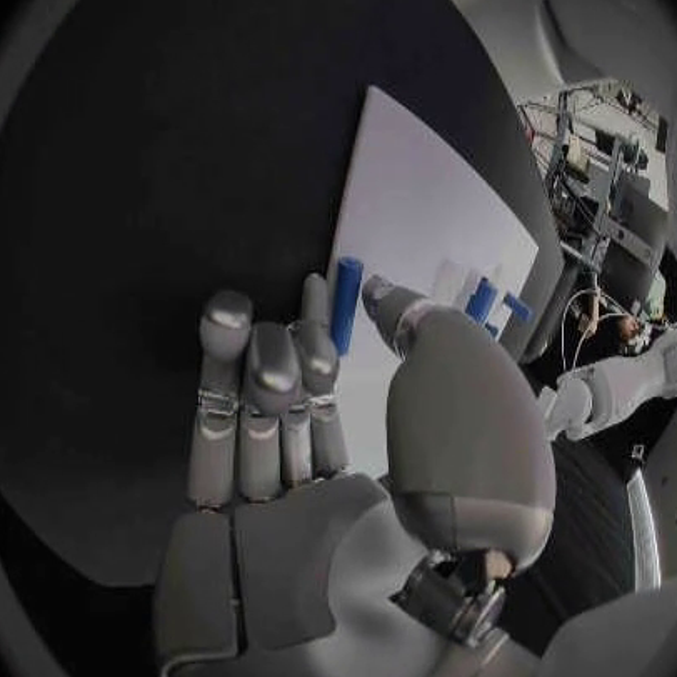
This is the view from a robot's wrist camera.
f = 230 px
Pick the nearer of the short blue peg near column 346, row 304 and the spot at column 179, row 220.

the spot at column 179, row 220

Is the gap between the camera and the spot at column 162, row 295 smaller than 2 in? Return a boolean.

false

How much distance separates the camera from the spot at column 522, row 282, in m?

0.305 m

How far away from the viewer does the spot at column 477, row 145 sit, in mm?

138 mm

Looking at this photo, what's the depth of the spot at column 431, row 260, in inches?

6.8 in

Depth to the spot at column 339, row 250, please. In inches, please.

5.1 in

